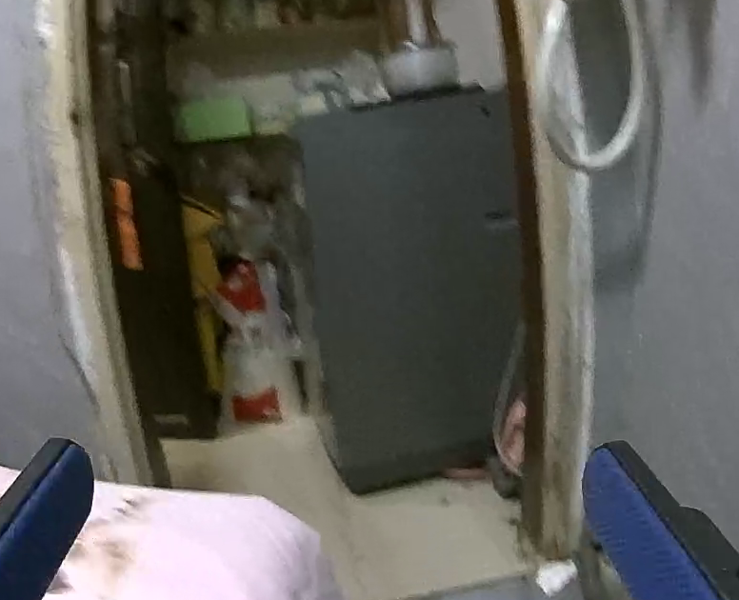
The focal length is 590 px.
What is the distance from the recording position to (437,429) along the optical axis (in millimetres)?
1287

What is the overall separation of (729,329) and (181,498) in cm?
66.3

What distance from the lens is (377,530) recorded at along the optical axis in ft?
3.858

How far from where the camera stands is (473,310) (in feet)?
4.058

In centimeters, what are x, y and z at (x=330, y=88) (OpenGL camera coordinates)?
(-13.2, 75.6, -199.9)

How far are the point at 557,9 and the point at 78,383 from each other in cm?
83.1

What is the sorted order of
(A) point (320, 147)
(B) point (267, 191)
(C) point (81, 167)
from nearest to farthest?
(C) point (81, 167) → (A) point (320, 147) → (B) point (267, 191)

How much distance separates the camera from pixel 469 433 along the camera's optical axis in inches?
51.27

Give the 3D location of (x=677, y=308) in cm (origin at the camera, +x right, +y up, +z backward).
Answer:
(44.6, -1.6, -76.6)

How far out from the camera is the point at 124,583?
0.313m

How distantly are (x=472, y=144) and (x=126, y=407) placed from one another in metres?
0.839

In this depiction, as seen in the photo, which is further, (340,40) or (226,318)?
(340,40)

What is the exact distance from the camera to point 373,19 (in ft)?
6.308

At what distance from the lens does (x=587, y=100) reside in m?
0.789

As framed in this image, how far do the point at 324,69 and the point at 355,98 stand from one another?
0.660ft

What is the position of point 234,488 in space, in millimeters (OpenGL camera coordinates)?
(-330, -473, -1386)

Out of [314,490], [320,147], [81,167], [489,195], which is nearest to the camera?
[81,167]

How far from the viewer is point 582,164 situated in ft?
2.364

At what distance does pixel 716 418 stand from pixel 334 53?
1761 mm

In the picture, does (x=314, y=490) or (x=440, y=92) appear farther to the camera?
(x=314, y=490)

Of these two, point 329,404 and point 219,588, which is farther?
point 329,404

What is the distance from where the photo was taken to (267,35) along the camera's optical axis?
1904mm

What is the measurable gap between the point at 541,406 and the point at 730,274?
416 millimetres
